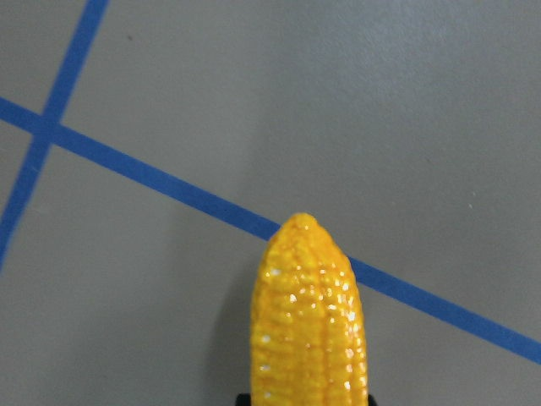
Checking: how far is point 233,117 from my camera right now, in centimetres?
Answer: 19.0
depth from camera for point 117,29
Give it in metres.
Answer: 0.189
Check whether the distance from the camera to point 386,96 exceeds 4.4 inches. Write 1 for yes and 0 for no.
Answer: 1
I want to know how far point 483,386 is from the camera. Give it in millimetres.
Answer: 194
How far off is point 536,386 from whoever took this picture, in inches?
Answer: 7.6
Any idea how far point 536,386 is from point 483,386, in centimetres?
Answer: 2.7
